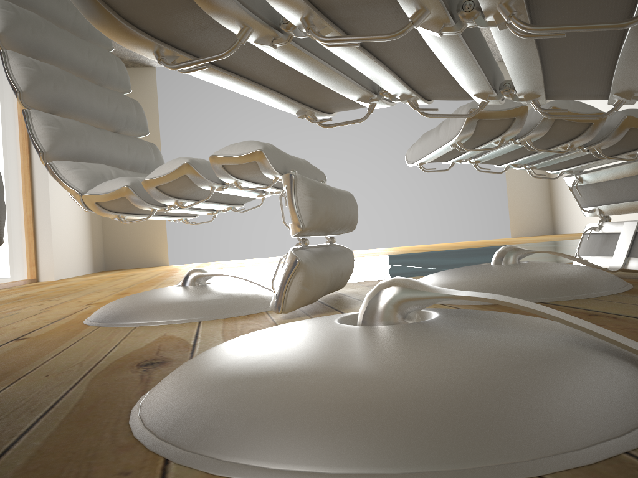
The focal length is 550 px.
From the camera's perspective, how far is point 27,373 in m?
0.79

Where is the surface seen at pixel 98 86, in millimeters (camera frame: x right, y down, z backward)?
(-637, -394, -1596)

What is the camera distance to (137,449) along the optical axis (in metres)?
0.44

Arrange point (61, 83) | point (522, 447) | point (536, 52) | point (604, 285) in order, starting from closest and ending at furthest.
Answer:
point (522, 447), point (536, 52), point (604, 285), point (61, 83)

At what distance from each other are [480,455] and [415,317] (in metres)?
0.26

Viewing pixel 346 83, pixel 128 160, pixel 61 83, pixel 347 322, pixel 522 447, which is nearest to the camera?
pixel 522 447

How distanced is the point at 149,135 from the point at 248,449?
679 centimetres

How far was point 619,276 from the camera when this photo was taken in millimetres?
1496

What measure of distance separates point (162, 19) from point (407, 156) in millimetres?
1219

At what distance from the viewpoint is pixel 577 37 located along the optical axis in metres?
0.47

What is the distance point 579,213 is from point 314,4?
7.49m

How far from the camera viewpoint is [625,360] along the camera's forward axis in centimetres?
49

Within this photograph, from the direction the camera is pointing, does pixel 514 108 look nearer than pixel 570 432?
No

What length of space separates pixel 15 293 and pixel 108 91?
6.18 feet

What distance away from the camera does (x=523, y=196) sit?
25.1 ft

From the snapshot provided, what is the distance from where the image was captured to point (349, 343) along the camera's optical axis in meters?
0.51

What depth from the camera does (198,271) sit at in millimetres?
1453

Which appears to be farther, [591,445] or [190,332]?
[190,332]

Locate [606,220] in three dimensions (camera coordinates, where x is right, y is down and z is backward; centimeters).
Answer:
(80, -1, -154)

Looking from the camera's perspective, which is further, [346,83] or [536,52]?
[346,83]

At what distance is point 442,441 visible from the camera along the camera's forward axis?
0.36 metres

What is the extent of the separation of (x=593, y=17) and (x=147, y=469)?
0.47 meters

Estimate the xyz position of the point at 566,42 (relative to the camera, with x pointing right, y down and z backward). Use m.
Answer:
(0.22, -0.16, -0.48)
